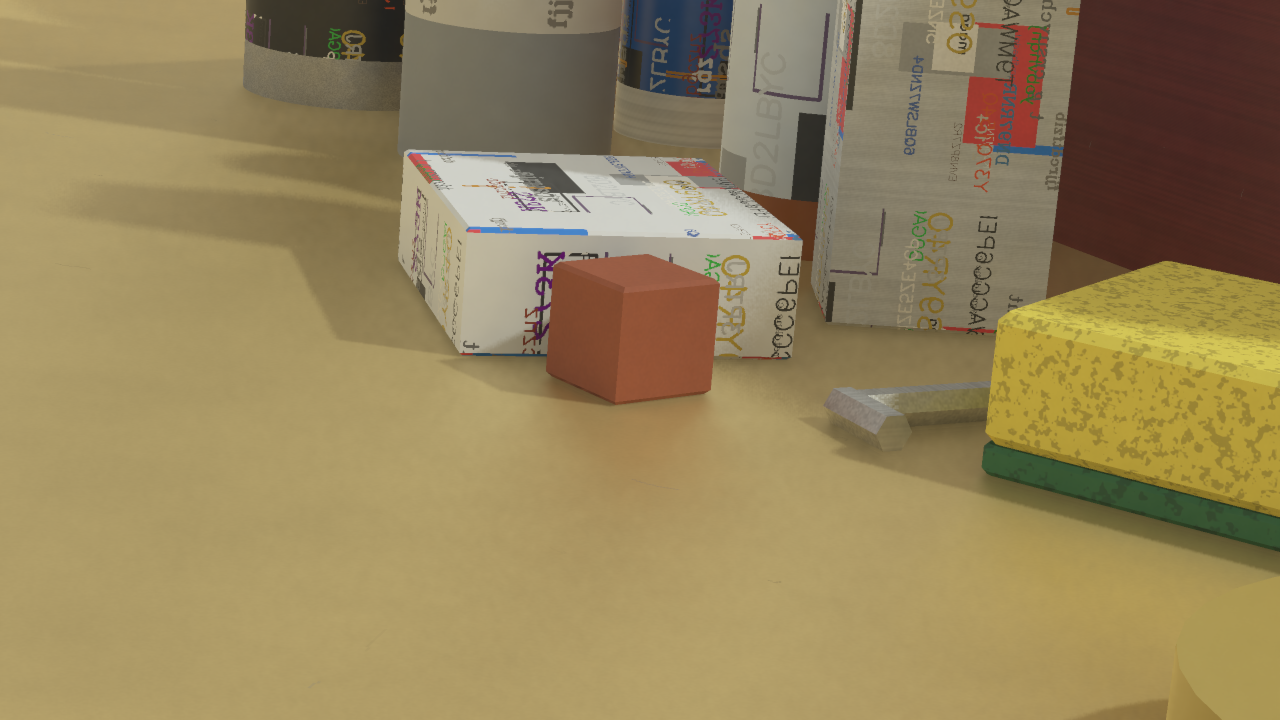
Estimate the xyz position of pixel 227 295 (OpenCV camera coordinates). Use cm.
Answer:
(-9.1, -1.4, 63.6)

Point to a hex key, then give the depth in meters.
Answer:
[905,410], 0.572 meters

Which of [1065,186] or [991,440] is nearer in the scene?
[991,440]

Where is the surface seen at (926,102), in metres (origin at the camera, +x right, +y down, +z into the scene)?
(0.064, -0.057, 0.639)

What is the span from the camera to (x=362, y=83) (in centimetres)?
86.4

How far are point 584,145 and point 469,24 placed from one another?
0.047 metres

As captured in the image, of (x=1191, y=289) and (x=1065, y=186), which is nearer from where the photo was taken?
(x=1191, y=289)

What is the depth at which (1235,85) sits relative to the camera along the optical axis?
2.278 ft

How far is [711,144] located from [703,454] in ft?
1.030

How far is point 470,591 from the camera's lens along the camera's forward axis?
1.516 feet

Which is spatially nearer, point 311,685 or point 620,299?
point 311,685

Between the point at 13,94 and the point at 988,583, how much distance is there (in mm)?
451

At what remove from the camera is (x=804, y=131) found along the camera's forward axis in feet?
2.316

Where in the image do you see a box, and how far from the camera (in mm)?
[584, 209], 621 mm

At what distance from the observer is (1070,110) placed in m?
0.751

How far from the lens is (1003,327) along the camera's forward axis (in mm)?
539

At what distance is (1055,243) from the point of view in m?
0.757

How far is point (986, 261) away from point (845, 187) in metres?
0.036

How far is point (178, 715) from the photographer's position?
403 millimetres
